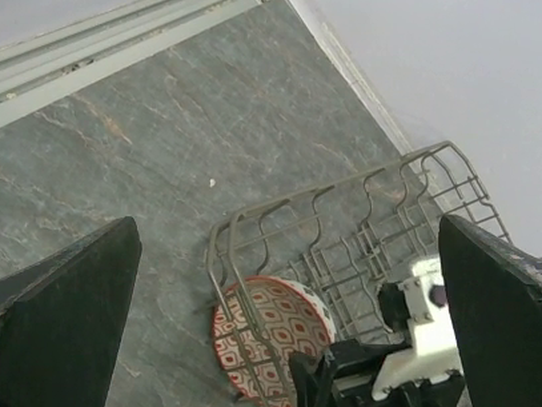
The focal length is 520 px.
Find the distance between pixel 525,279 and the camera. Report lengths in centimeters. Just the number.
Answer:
9.1
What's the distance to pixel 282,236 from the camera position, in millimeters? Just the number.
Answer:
585
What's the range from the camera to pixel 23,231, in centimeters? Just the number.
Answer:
42.0
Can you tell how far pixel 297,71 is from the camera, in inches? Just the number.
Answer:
27.9
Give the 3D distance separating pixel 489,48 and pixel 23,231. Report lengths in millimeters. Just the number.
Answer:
585
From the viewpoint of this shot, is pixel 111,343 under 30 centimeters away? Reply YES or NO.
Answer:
YES
